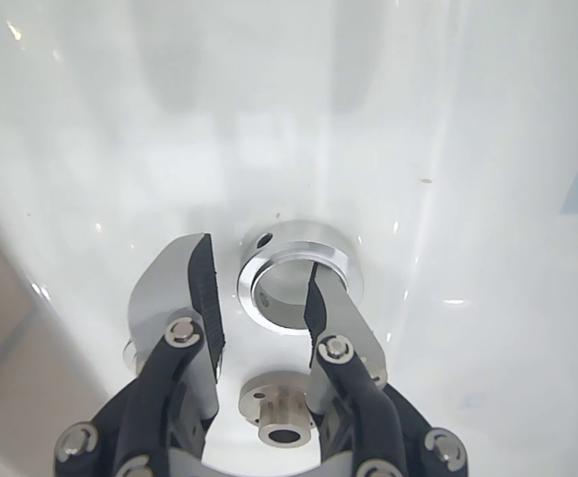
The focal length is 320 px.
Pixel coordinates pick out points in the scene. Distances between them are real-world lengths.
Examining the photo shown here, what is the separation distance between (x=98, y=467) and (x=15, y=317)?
4.36 inches

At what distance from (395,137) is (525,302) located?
104 mm

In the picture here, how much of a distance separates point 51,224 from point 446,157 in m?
0.153

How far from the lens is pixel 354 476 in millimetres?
56

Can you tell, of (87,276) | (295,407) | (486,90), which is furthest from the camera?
(295,407)

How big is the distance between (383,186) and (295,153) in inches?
1.34

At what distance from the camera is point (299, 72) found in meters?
0.101

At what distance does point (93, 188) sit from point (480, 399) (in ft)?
0.778

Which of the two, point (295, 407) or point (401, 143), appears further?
point (295, 407)

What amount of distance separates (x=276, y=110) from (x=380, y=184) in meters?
0.045

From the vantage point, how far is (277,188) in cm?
12.0

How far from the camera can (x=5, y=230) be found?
0.122 m

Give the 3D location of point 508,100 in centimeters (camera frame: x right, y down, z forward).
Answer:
(6.7, -4.2, 10.4)

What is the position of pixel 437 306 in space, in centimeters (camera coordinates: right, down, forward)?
(6.8, 3.1, 15.0)

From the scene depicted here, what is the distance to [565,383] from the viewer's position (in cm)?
19.1

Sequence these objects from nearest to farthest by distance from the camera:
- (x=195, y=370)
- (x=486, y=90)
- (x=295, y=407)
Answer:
(x=195, y=370)
(x=486, y=90)
(x=295, y=407)

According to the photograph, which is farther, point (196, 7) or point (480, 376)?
point (480, 376)

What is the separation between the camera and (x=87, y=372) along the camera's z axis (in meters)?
0.170

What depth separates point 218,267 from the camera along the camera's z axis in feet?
0.452

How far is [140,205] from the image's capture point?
121 mm

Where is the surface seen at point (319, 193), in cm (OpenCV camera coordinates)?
(1.1, -1.6, 12.1)

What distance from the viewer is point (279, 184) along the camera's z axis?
119 millimetres

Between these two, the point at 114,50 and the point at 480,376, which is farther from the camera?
the point at 480,376
